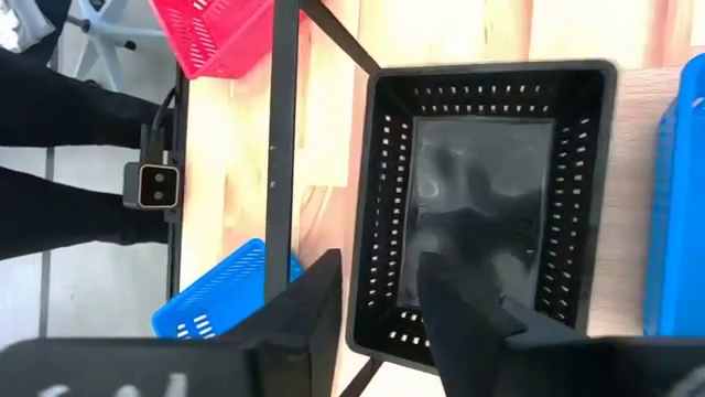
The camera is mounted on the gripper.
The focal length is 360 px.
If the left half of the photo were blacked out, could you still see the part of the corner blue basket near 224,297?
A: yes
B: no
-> B
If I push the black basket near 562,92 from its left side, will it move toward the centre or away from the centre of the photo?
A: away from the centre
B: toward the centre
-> A
